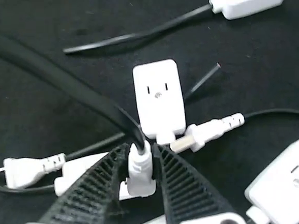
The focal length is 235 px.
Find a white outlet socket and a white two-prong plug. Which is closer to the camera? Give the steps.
White outlet socket: pixel (159, 99), depth: about 15.3 cm
White two-prong plug: pixel (140, 176), depth: about 12.0 cm
Comparison: 12.0 < 15.3
Closer to the camera: white two-prong plug
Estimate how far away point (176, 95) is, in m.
0.152
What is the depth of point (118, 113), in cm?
7.9
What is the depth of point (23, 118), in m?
0.187
